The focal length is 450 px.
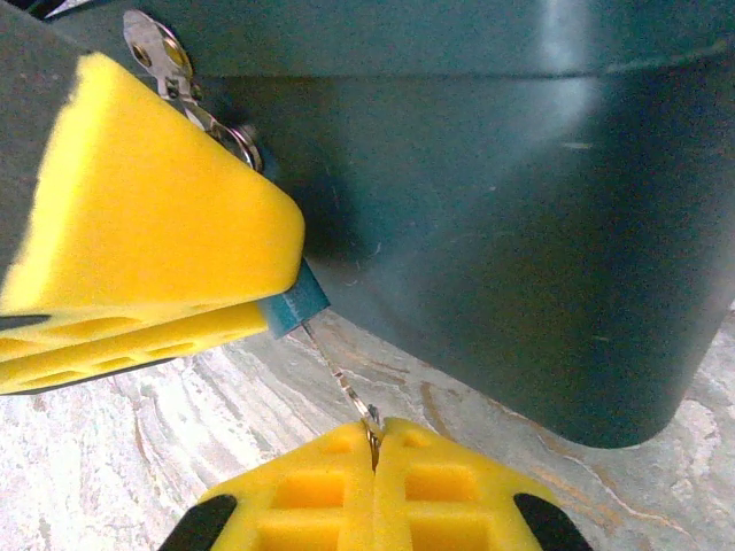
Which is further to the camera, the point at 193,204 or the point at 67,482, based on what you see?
the point at 67,482

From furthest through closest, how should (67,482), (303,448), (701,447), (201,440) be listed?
(67,482)
(201,440)
(701,447)
(303,448)

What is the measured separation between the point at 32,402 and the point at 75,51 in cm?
25.3

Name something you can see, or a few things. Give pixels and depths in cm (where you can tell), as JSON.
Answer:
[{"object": "padlock", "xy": [296, 305], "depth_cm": 8.1}, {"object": "metal hasp", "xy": [172, 69]}, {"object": "marble table", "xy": [126, 448], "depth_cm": 19.1}, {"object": "thin toothed key", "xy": [339, 373]}]

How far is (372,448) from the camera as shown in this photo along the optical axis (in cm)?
7.8

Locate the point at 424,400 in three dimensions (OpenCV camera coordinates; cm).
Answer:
(1.7, 3.9, 14.1)

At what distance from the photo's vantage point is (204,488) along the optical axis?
163 millimetres

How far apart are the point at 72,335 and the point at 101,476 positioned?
16.5cm

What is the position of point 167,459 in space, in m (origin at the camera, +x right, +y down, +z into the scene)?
(-0.081, 0.074, 0.178)

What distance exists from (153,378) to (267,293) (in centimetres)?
16.0

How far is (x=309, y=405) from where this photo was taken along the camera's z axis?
16.0 cm

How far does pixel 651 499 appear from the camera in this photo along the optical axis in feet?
0.34

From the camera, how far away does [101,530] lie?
6.93 inches

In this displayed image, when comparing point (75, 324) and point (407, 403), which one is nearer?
point (75, 324)

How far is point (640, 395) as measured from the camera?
2.87 inches

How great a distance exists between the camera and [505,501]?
61mm

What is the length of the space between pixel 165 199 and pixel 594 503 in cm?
11.6

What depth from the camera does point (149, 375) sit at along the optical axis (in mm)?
207
